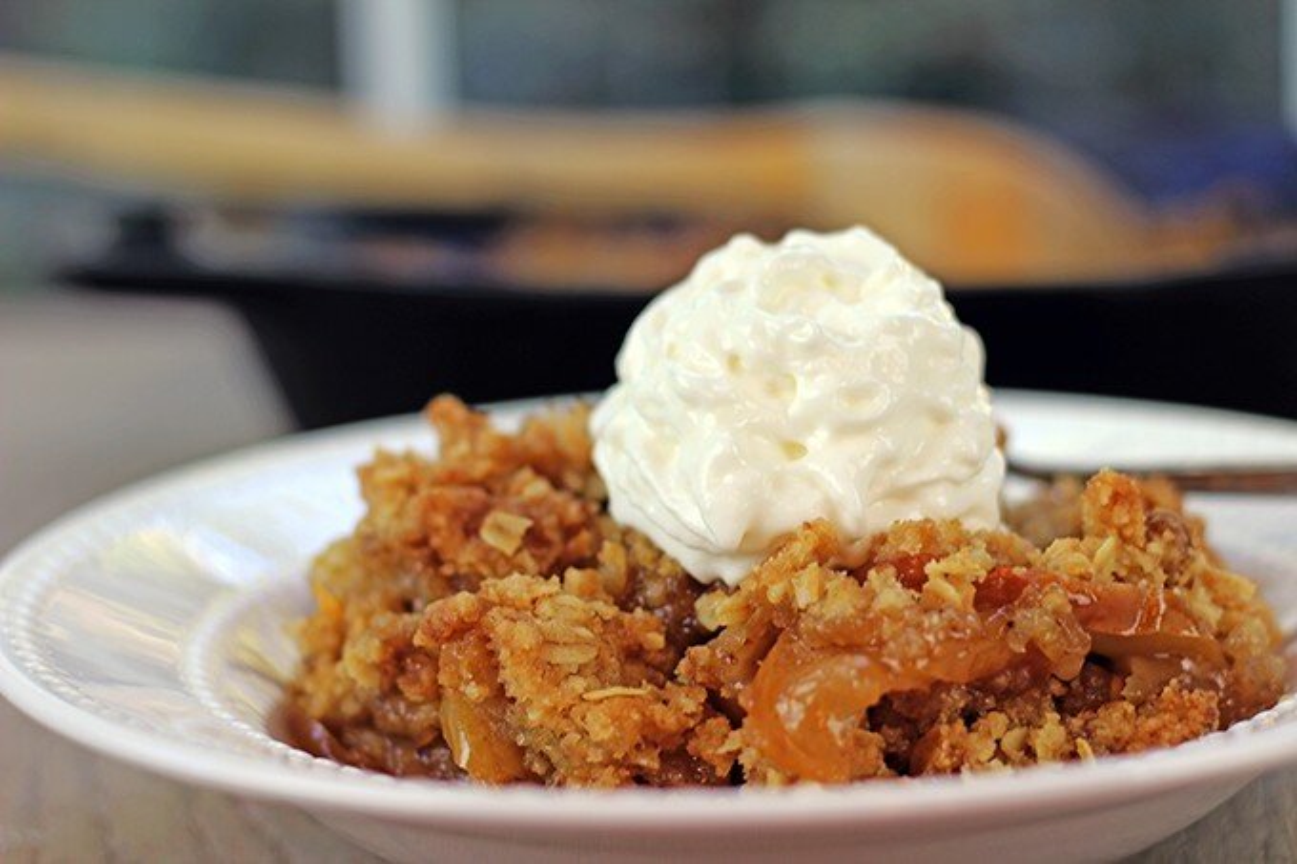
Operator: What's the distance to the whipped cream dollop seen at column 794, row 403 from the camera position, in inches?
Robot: That's 13.4 in.
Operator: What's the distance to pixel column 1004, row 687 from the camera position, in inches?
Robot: That's 12.4 in.
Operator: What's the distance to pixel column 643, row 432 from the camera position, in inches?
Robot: That's 13.8 in.
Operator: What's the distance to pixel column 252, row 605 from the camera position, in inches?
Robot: That's 15.2 in.
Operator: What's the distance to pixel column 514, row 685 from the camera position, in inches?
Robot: That's 12.6 in.
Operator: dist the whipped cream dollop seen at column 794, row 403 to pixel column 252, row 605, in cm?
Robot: That's roughly 10.0 cm.
